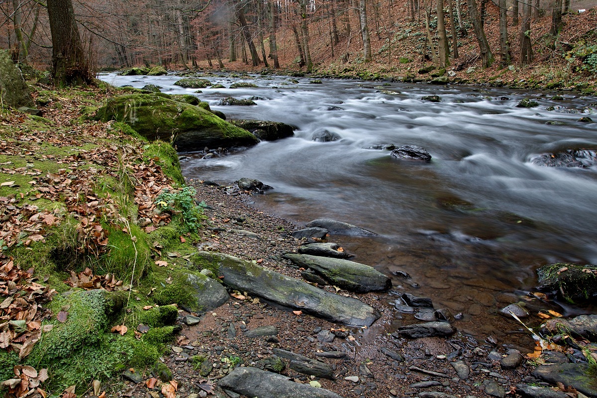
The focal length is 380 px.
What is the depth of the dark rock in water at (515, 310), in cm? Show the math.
Edge pixels: (500, 311), (529, 313)
True size ≈ 31.6 cm
Size in pixels = √((529 - 500)² + (313 - 311)²) = 29 px
Distance from the camera = focal length · true size / size in pixels = 380 · 31.6 / 29 = 414.1 cm
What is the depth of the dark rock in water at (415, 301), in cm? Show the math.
Edge pixels: (401, 297), (432, 304)
True size ≈ 35.0 cm
Size in pixels = √((432 - 401)² + (304 - 297)²) = 32 px
Distance from the camera = focal length · true size / size in pixels = 380 · 35.0 / 32 = 415.6 cm
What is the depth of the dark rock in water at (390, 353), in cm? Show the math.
Edge pixels: (380, 348), (404, 359)
True size ≈ 23.4 cm
Size in pixels = √((404 - 380)² + (359 - 348)²) = 26 px
Distance from the camera = focal length · true size / size in pixels = 380 · 23.4 / 26 = 342.0 cm
